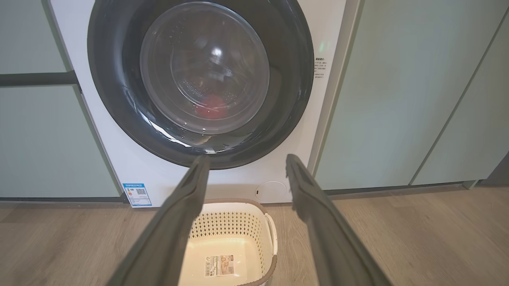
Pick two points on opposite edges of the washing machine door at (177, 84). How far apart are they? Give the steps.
Physical span ≈ 47.6 cm
Endpoints: (95, 84), (311, 84)
Apparent span = 311 − 95 = 216 px
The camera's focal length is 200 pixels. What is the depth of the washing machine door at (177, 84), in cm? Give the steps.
Distance = focal length × physical span ÷ apparent span = 200 × 47.6 ÷ 216 = 44.1 cm
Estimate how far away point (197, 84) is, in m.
0.485
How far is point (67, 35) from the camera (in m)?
0.380
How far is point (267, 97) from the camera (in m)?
0.474
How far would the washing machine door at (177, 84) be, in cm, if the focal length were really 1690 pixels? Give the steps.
Distance = focal length × physical span ÷ apparent span = 1690 × 47.6 ÷ 216 = 372.4 cm
